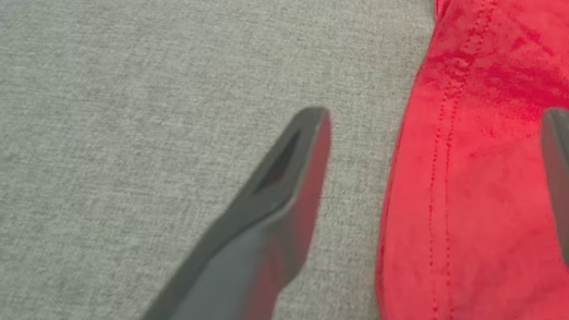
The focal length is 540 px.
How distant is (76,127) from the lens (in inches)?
7.78

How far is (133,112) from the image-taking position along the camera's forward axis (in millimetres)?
201

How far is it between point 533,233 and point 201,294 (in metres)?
0.107

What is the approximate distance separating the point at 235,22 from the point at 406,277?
0.138m

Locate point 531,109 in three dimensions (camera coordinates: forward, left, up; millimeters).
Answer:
(187, -93, 18)

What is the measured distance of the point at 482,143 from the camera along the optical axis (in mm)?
179

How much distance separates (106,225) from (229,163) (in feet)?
0.129

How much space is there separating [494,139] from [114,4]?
16.8 cm

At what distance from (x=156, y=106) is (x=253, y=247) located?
13.4 cm

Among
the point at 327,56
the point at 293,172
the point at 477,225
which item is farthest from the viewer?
the point at 327,56

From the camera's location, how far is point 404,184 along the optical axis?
0.545ft

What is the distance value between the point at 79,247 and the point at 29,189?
0.027 metres

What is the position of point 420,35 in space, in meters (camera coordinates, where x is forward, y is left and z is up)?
(0.224, -0.059, 0.055)

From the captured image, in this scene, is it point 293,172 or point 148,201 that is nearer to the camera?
point 293,172

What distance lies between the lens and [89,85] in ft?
0.689

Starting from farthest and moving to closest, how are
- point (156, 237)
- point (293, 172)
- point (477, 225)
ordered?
1. point (156, 237)
2. point (477, 225)
3. point (293, 172)

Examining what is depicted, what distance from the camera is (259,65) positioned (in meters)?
0.214

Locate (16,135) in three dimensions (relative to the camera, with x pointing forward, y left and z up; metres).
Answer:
(0.196, 0.085, 0.009)

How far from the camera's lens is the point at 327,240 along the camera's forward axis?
6.56 inches

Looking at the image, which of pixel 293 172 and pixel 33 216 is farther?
pixel 33 216

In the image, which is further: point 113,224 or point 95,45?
point 95,45

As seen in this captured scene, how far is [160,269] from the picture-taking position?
16.5 cm

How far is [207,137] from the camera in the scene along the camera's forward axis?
7.58 inches
